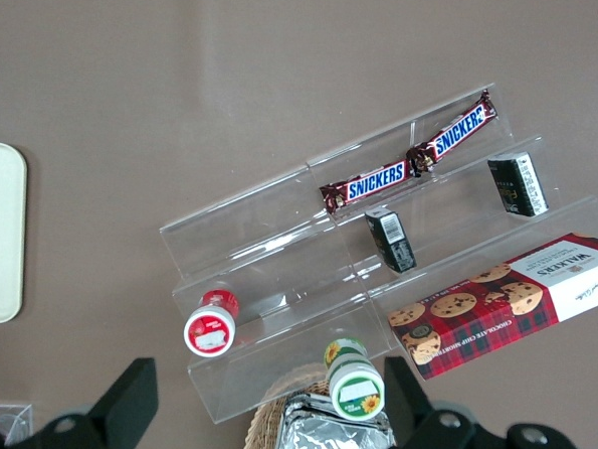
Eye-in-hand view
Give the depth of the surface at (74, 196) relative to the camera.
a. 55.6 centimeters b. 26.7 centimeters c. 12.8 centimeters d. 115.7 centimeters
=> a.
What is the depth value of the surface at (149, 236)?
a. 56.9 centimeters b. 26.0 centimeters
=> a.
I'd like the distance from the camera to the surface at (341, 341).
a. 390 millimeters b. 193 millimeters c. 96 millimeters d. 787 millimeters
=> a.
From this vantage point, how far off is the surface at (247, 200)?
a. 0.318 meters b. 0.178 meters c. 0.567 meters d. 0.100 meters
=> c.
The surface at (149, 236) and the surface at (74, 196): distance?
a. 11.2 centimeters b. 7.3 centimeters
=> a.
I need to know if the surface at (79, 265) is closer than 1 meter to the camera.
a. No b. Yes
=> b.
